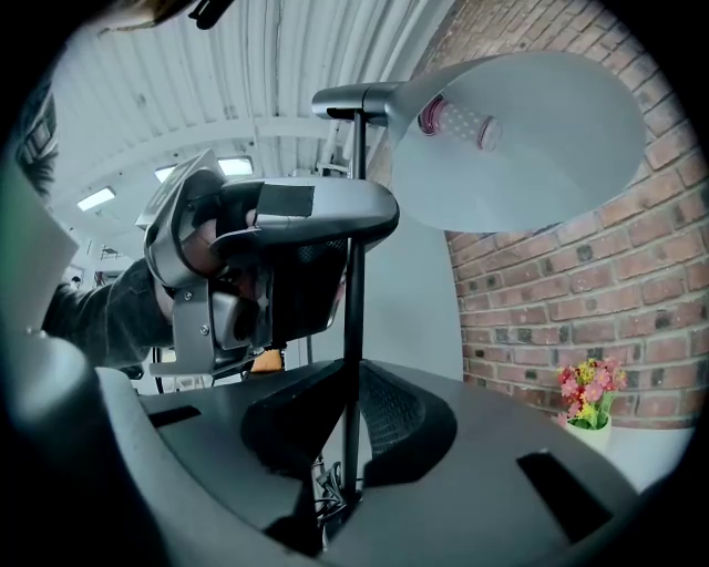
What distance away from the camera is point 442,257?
20.91 inches

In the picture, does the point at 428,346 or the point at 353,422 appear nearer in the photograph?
the point at 353,422

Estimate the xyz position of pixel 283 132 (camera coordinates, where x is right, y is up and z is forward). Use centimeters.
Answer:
(-63.8, 130.8, 111.4)

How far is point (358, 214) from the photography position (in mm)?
100

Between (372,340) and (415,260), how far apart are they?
26.9 cm

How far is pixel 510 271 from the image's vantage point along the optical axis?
38.3 cm

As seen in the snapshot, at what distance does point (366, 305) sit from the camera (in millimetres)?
418

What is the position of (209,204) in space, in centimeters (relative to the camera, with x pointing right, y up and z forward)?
(-10.2, 5.4, 8.9)

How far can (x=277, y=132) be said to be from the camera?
109.9 centimetres

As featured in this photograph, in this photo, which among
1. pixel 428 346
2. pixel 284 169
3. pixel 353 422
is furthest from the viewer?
pixel 284 169

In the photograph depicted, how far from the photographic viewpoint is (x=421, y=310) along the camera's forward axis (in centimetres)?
46.1

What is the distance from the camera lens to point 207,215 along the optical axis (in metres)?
0.092

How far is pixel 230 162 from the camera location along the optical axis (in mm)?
1198

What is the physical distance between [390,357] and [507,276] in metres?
0.413

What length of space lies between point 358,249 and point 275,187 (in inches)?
2.63

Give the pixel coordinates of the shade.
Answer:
[511,143]

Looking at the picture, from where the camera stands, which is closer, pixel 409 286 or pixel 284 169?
pixel 409 286

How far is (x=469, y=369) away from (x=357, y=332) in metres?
0.654

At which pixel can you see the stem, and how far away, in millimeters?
(355, 301), 89 millimeters
